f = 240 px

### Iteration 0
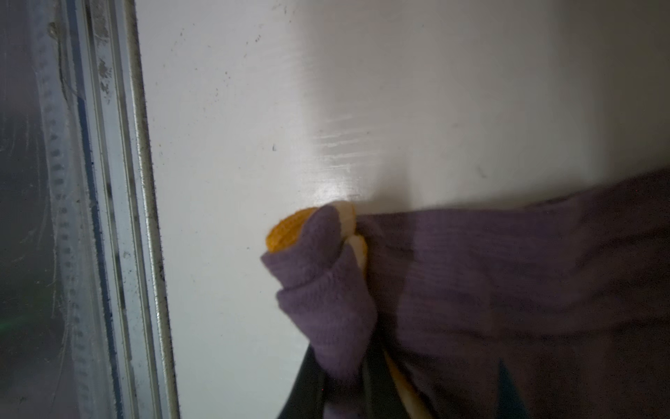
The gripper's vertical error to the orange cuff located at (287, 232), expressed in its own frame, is 0.05 meters up.

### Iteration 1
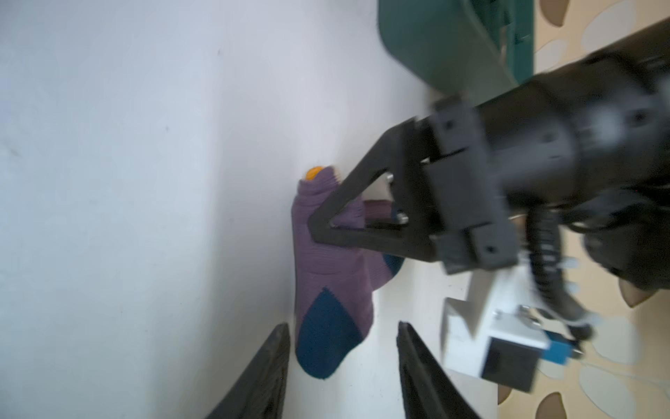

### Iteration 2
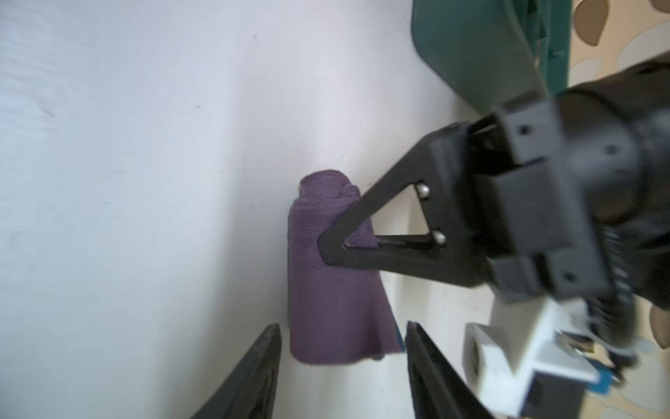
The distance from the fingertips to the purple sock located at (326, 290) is 0.04 meters.

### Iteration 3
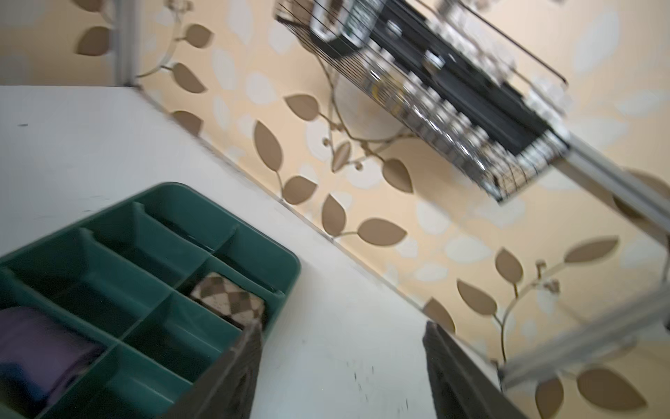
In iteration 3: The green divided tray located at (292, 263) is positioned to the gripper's left.
